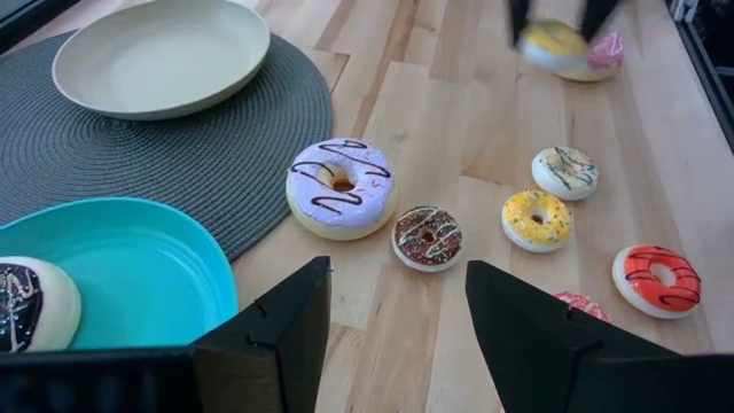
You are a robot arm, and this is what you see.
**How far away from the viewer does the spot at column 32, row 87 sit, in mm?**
around 360 mm

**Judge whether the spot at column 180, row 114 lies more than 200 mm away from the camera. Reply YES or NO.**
YES

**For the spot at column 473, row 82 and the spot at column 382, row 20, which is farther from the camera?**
the spot at column 382, row 20

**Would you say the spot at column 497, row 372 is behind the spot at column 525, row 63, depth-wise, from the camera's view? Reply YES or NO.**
NO

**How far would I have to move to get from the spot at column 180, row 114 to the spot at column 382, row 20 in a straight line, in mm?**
around 263 mm

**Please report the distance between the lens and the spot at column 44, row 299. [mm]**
around 203 mm

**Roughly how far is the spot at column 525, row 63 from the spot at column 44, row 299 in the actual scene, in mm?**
around 449 mm

